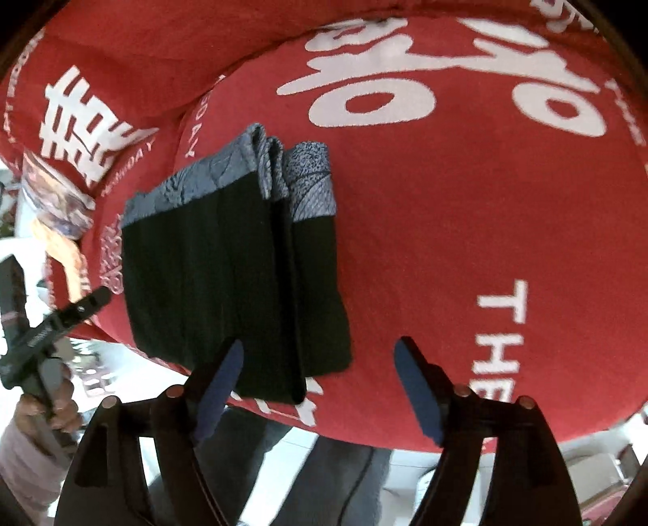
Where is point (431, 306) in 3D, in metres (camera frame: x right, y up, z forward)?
(0.083, -0.023, 0.169)

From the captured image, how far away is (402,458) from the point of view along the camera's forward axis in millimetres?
664

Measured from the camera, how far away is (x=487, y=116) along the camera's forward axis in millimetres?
139

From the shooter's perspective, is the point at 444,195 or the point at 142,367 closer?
the point at 444,195

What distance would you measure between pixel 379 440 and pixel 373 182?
0.249 meters

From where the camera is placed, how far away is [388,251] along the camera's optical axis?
182 millimetres

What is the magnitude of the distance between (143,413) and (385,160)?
21.8cm

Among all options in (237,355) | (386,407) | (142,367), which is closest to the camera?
(237,355)

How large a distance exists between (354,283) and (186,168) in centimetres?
18.0

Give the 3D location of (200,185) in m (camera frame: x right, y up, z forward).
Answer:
(-0.094, 0.073, 0.174)

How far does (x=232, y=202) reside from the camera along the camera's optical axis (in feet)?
0.496

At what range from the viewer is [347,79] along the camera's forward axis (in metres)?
0.194

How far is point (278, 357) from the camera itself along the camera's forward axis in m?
0.148

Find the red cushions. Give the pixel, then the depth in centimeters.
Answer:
[466,243], 15.6 centimeters

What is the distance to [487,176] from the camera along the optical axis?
145 mm

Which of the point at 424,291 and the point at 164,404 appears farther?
the point at 424,291

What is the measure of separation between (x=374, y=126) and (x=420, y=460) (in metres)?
0.948

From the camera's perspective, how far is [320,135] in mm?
207
